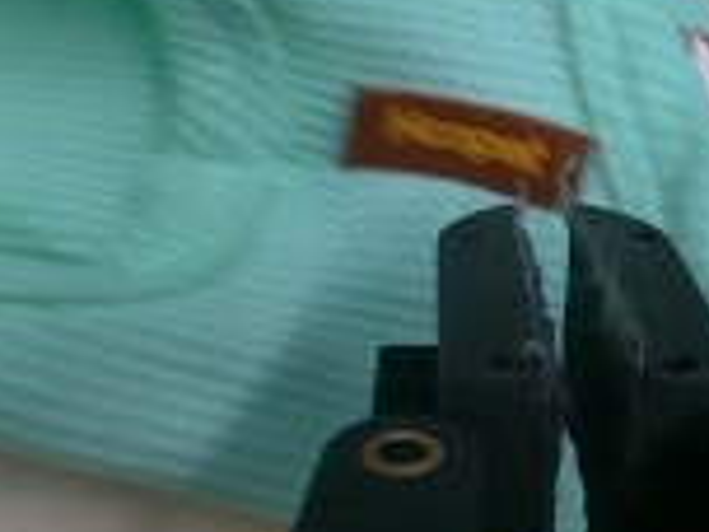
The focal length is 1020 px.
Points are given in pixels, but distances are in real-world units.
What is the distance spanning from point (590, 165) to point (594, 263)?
3.3 centimetres

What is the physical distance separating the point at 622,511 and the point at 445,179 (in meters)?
0.053

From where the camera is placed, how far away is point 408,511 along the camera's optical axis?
2.58 inches

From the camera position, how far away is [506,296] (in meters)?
0.086

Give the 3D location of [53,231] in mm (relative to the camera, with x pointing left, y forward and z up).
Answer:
(32, 112, 4)

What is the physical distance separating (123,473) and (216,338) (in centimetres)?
1.6

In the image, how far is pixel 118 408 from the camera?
0.101m

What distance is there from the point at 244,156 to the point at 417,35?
0.084 feet

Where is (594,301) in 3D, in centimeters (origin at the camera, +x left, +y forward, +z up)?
(-2.1, 8.6, -0.3)

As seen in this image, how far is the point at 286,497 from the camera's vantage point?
0.101 m

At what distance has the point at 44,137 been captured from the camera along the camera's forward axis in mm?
118

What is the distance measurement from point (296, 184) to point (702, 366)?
5.7 centimetres

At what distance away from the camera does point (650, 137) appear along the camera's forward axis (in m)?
0.122

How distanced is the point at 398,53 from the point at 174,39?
0.087 feet

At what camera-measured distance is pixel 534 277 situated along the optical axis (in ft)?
0.292

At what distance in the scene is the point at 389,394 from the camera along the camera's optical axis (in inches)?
3.34

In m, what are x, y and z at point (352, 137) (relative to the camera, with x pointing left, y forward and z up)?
(0.000, 0.120, 0.015)

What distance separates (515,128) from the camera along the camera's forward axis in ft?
0.395
